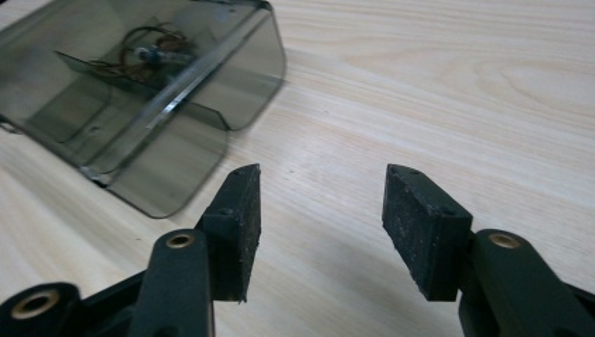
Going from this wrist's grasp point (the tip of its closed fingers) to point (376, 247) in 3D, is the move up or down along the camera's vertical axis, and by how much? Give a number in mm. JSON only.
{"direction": "down", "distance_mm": 27}

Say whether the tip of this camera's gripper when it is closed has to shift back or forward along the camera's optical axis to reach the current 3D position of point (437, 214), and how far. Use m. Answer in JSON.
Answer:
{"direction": "back", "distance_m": 0.044}

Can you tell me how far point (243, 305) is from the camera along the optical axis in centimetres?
12.8

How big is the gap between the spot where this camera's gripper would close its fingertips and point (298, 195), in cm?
4.0

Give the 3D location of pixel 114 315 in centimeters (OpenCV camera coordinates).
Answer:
(-3.7, 3.0, 6.1)

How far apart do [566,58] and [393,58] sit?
8.8cm

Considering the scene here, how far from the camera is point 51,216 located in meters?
0.180

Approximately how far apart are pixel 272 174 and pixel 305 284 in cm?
5.8

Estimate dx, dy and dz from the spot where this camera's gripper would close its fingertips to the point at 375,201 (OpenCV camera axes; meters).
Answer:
(0.027, 0.009, 0.028)

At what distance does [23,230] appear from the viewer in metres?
0.179

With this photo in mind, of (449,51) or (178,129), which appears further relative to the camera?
(449,51)

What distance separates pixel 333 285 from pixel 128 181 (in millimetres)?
95

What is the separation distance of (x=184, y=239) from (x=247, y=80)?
0.117 meters

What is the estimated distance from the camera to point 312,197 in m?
0.149

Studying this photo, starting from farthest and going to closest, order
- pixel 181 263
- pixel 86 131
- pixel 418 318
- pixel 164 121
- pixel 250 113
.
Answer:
pixel 86 131 → pixel 250 113 → pixel 164 121 → pixel 418 318 → pixel 181 263

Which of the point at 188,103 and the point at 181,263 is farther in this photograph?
the point at 188,103

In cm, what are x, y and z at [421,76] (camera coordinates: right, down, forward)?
(7.2, -5.3, 17.6)

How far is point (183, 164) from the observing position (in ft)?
0.488

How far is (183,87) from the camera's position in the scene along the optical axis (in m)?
0.138

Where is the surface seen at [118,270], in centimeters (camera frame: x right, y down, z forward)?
(-8.8, 5.1, 15.0)

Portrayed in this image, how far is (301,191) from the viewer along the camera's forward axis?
152mm

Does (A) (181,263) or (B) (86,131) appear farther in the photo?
(B) (86,131)

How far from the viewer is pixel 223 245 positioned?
0.070m

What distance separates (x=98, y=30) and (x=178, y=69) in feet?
0.388

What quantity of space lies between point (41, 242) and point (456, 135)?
232 mm

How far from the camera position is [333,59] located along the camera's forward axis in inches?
7.88

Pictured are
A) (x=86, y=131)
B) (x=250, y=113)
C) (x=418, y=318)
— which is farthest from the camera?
(x=86, y=131)
